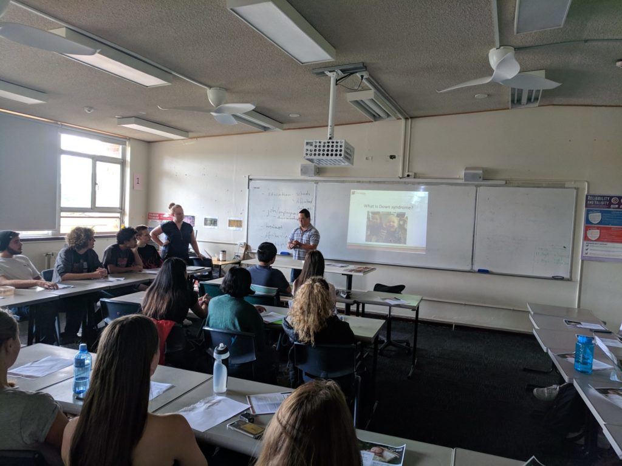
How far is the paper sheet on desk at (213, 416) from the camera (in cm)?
165.5
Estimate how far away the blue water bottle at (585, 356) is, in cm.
226.6
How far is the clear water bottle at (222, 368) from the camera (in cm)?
185.0
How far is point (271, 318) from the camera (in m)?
3.236
